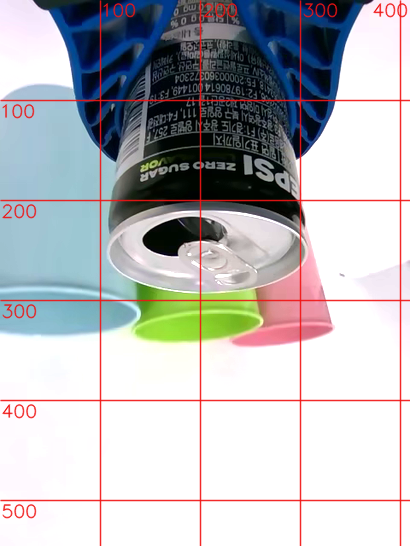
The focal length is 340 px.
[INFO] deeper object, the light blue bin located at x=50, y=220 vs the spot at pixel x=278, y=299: spot at pixel x=278, y=299
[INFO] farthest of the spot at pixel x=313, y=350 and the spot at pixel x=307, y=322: spot at pixel x=313, y=350
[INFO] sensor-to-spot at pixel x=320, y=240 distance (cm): 76.4
